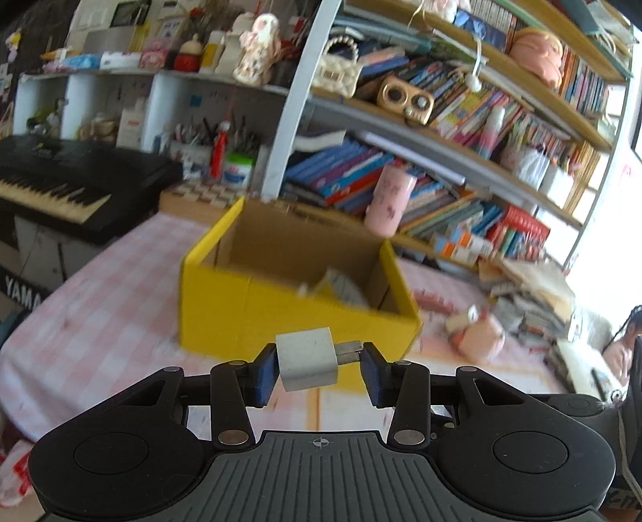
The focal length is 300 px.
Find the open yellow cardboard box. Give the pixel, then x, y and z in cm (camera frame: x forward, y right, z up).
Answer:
(280, 317), at (27.3, -3.9, -3.8)

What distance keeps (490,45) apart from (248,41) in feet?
1.870

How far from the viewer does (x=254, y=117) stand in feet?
2.745

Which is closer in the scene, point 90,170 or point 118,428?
point 118,428

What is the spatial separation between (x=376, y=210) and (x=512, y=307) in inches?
16.48

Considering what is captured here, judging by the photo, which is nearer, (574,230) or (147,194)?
(147,194)

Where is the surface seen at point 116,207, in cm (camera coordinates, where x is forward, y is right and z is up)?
(47.1, -39.9, 13.4)

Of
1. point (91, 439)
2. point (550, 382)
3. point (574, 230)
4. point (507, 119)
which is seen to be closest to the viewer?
point (91, 439)

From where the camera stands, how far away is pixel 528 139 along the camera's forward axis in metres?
0.594

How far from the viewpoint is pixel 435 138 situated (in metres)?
0.625

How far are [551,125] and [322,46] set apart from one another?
69.3 centimetres

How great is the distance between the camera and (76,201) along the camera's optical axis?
1.473 feet

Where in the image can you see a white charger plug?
(306,358)

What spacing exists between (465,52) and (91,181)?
88.8 centimetres

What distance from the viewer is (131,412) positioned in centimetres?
6.1

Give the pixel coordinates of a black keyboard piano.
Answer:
[59, 189]

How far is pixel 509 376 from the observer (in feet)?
1.484

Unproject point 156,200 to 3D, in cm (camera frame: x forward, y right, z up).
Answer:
(58.9, -37.5, 17.3)

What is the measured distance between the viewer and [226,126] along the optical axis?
1.994ft

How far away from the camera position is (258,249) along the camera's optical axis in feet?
1.536
